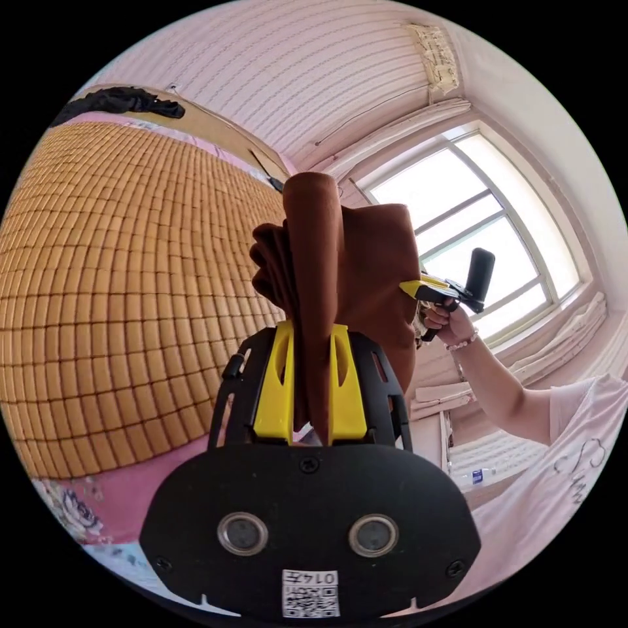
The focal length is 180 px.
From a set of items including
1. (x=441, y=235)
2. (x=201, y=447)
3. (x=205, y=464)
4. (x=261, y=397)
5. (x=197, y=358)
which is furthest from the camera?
(x=441, y=235)

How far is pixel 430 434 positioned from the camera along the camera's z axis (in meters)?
1.154

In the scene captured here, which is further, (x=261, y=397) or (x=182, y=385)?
(x=182, y=385)

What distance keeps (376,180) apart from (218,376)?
2.480 metres

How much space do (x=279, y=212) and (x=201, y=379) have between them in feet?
2.415

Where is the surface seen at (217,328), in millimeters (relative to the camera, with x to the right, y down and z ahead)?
(-169, 13, 289)

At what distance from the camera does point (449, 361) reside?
1.490m

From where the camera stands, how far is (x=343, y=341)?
103mm

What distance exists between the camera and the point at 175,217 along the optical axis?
294 millimetres

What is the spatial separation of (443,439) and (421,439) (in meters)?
0.237

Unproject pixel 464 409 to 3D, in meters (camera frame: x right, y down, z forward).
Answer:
(1.368, 0.823, 1.247)

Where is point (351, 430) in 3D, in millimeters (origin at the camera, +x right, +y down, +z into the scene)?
(13, 41, 61)

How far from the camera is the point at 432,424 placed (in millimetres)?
1231

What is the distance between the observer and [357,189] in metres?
1.772

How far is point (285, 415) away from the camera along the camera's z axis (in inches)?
2.59

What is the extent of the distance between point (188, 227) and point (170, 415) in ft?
1.206

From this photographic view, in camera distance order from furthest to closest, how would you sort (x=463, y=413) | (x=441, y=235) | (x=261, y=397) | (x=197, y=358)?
(x=441, y=235), (x=463, y=413), (x=197, y=358), (x=261, y=397)

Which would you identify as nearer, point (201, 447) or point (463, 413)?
point (201, 447)

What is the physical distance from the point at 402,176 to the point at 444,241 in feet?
3.117

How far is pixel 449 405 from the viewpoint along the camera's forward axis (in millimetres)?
1253

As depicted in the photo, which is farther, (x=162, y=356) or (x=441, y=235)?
(x=441, y=235)

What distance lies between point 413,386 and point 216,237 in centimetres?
200.7

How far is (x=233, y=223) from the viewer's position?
44.5 centimetres
